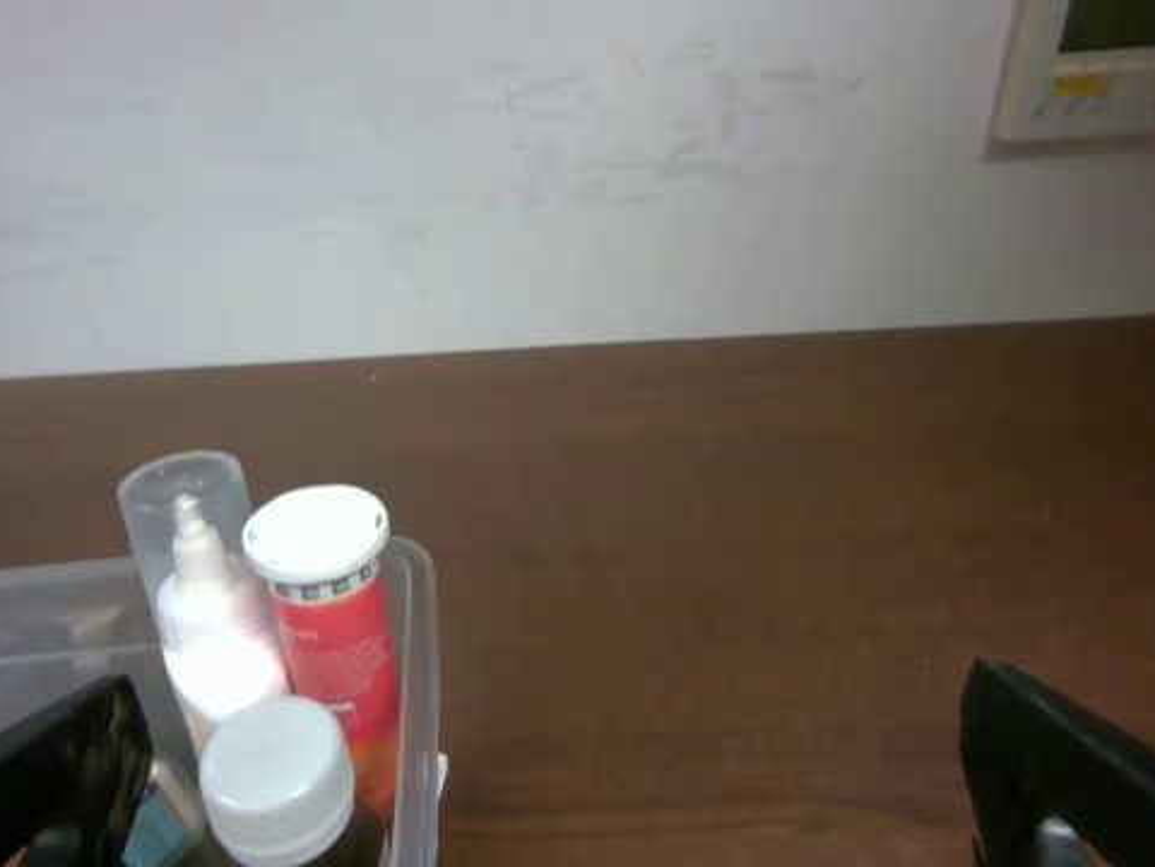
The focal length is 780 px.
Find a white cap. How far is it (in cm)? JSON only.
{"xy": [275, 767], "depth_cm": 15.8}
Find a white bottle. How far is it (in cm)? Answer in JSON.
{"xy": [217, 624], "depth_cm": 19.8}
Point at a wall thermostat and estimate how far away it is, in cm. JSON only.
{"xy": [1124, 68], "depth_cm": 53.4}
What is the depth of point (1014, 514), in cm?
40.7
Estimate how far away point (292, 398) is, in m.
0.580
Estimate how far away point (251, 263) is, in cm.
60.1
